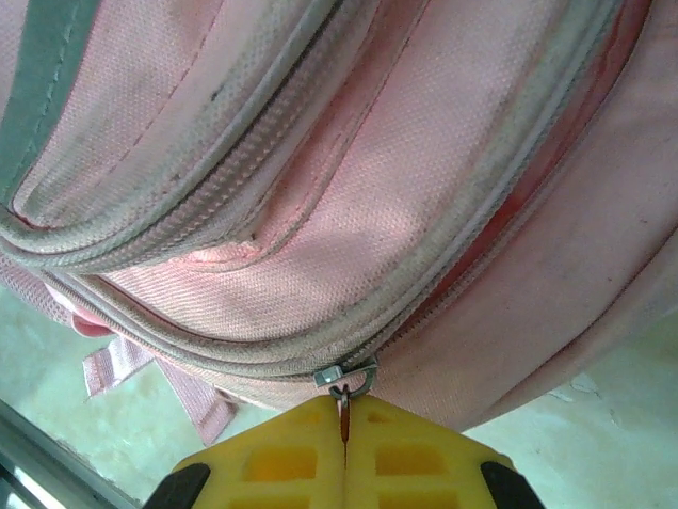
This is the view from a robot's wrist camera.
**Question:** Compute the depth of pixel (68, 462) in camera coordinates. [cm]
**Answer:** About 26.8 cm.

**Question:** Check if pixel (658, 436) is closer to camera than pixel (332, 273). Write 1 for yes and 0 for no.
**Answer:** 0

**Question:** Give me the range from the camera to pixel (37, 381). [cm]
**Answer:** About 28.8 cm.

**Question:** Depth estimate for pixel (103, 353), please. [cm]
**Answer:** About 25.9 cm.

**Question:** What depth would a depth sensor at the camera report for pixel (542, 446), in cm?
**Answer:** About 14.9 cm.

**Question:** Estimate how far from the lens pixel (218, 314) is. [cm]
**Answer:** About 9.1 cm.

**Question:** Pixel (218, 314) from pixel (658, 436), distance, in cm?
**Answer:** About 14.5 cm.

